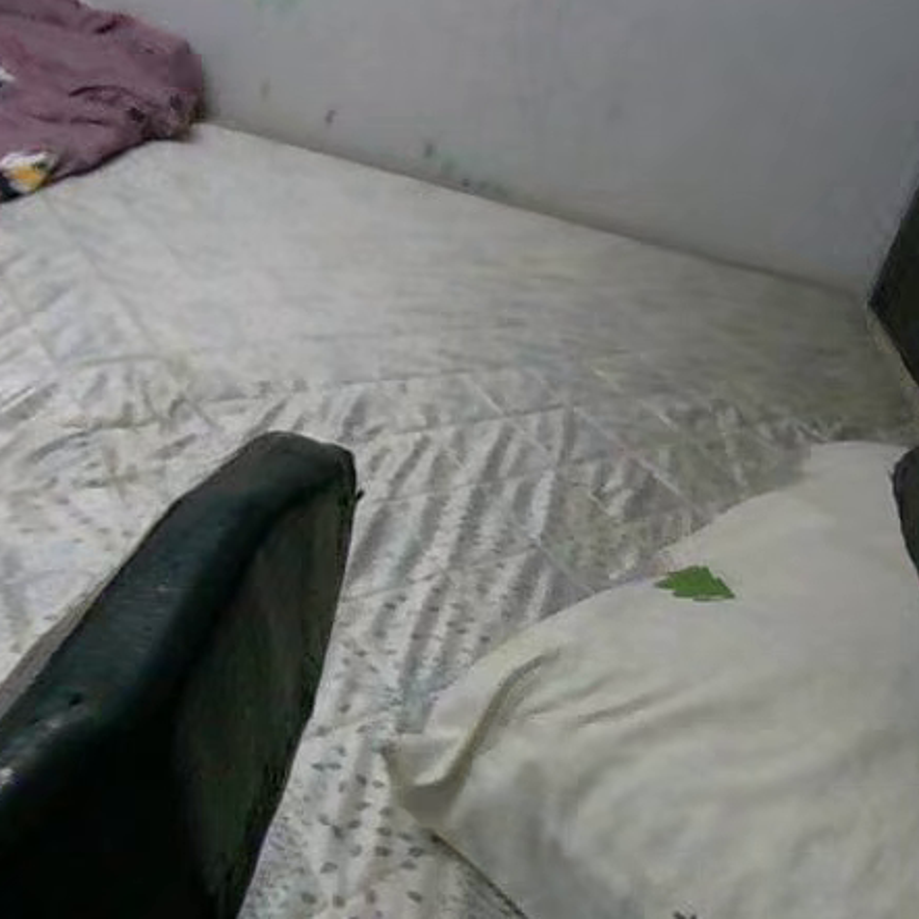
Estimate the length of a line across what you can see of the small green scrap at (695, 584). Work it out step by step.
Physical size ≈ 4.1 cm
Endpoints: (658, 584), (724, 584)
Apparent size = 724 − 658 = 66 px
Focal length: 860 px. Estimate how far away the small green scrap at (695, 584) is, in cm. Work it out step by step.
Distance = focal length × physical size / apparent size = 860 × 4.1 / 66 = 53.4 cm
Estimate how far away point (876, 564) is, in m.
0.539
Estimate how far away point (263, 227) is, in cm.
116.0
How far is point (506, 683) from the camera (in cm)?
46.2
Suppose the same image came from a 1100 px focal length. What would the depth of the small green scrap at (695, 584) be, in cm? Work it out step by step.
Distance = focal length × physical size / apparent size = 1100 × 4.1 / 66 = 68.3 cm
